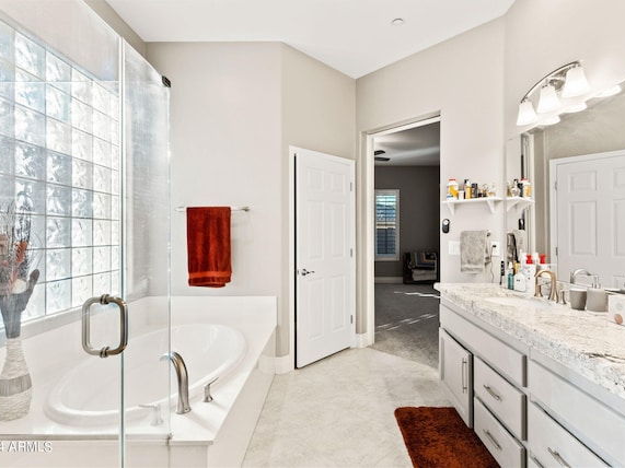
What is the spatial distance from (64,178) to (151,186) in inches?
19.6

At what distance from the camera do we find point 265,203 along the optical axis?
3076 millimetres

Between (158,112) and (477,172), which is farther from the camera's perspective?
(477,172)

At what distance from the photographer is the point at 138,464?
1152mm

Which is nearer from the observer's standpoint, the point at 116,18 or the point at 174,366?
the point at 174,366

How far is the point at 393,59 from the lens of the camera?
3.32 meters

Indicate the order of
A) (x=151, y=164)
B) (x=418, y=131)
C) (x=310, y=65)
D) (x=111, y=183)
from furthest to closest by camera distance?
1. (x=418, y=131)
2. (x=310, y=65)
3. (x=151, y=164)
4. (x=111, y=183)

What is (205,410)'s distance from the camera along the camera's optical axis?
161 cm

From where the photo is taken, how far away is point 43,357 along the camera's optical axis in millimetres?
822

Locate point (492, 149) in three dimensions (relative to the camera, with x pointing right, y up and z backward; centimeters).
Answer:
(136, 64, -262)

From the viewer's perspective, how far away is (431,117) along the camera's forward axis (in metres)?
3.16

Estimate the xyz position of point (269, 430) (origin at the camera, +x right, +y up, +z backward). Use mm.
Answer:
(-256, -1191, -2140)

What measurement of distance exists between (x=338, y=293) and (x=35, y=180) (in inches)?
115

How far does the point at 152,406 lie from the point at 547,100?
8.23 feet

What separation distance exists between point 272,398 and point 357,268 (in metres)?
1.59

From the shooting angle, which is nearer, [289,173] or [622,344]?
[622,344]

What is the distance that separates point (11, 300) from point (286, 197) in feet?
7.96

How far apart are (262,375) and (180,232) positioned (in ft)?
4.71

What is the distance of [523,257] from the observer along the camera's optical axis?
2098mm

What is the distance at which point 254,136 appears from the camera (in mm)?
3079

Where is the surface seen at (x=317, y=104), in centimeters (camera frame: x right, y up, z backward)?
(6, 124, -337)

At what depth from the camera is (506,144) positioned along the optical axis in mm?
2516

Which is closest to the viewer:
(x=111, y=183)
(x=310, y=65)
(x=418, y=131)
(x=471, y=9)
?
(x=111, y=183)
